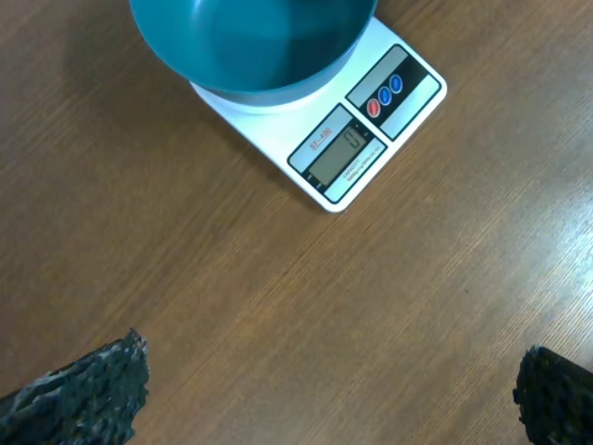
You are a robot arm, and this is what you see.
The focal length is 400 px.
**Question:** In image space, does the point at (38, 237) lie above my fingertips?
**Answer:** yes

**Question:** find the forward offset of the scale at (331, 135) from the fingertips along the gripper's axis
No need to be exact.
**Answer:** about 262 millimetres

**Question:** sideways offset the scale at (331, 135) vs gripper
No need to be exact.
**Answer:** left 6 millimetres

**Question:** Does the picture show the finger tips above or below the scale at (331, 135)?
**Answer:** below

